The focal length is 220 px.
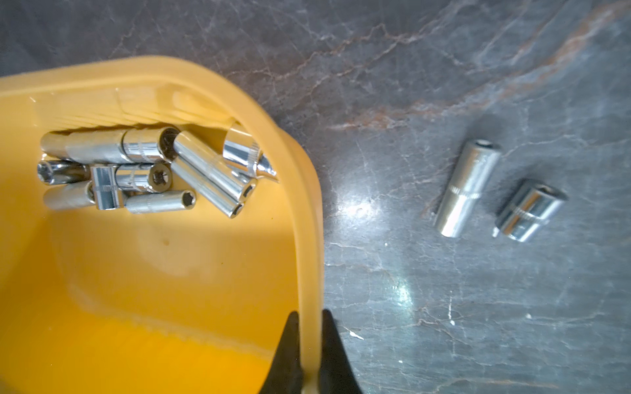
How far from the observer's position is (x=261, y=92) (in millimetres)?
117

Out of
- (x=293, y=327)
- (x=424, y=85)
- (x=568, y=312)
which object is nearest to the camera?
(x=293, y=327)

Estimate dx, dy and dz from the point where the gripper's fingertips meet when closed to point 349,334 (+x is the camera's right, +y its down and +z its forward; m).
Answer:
(0.039, 0.075, 0.121)

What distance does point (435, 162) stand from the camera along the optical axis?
118mm

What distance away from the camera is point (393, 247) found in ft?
0.497

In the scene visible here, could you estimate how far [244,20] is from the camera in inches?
4.04

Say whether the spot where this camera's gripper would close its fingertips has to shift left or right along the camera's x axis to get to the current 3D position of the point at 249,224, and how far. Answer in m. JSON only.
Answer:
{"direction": "left", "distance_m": 0.039}

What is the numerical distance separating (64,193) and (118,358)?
0.370 ft

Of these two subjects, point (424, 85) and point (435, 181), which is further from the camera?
point (435, 181)

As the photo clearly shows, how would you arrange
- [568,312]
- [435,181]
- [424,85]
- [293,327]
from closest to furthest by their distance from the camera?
[293,327] < [424,85] < [435,181] < [568,312]

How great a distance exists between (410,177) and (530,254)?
89 mm

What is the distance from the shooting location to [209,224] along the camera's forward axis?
0.149 metres

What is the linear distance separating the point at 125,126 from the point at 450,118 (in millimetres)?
176

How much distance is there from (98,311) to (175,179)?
13.7 centimetres

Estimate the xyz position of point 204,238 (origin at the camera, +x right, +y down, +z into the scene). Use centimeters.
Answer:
(-7.2, 2.7, 15.3)

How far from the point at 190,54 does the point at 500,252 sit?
20.9 cm

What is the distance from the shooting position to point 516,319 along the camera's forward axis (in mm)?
162

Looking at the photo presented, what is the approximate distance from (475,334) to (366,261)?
0.367ft

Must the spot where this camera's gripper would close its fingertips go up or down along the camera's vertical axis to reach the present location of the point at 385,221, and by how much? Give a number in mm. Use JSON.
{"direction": "up", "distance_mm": 36}

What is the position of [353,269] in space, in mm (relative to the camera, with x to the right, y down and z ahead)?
(35, 53, 170)

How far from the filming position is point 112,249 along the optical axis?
0.171 m

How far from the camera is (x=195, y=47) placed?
11.3cm

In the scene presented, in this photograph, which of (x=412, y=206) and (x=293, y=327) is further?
(x=412, y=206)

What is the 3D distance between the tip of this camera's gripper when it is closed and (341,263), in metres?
0.078

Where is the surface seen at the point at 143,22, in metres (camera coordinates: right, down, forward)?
(-0.084, -0.083, 0.112)

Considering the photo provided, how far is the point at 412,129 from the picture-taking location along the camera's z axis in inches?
4.40
